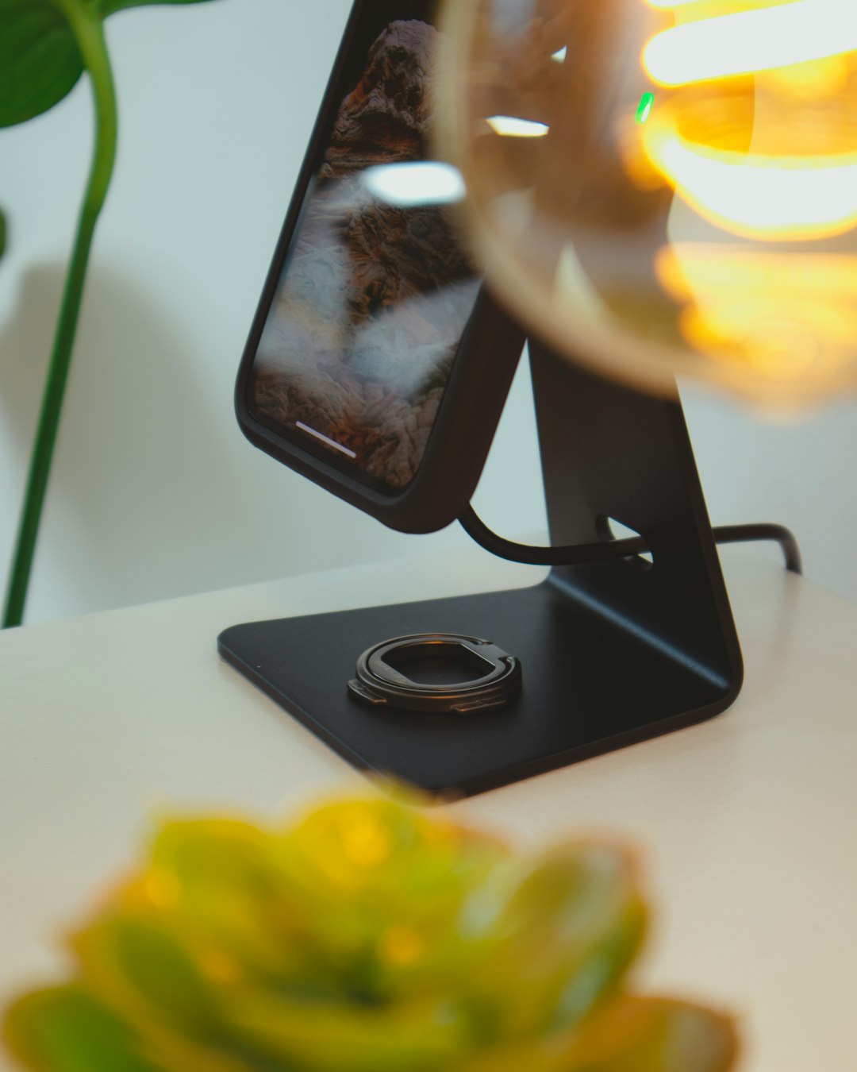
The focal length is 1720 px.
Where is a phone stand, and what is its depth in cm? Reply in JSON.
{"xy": [553, 625], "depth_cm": 59.8}
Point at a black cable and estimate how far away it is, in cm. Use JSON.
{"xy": [616, 545], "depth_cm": 57.5}
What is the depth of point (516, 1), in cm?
37.3
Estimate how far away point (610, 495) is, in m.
0.58
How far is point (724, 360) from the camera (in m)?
0.39
